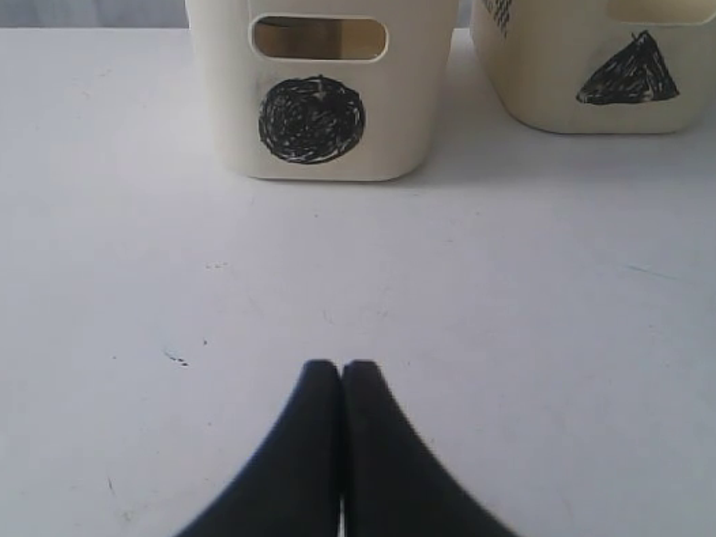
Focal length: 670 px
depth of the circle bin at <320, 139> 42.0 centimetres
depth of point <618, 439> 30.5 centimetres
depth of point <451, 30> 39.6 centimetres
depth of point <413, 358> 33.5 centimetres
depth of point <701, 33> 44.7 centimetres
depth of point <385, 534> 6.9 centimetres
